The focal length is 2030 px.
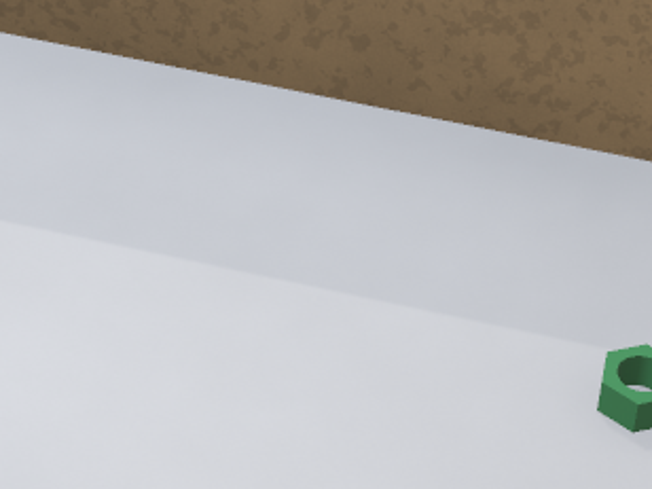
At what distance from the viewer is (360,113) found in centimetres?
49.6

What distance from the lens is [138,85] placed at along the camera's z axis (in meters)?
0.50

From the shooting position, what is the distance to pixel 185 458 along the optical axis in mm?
406

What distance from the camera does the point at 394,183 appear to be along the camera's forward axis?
475 mm

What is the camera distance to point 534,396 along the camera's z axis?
0.42 m

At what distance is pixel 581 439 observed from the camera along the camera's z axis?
16.27 inches

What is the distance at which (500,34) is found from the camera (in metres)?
0.47
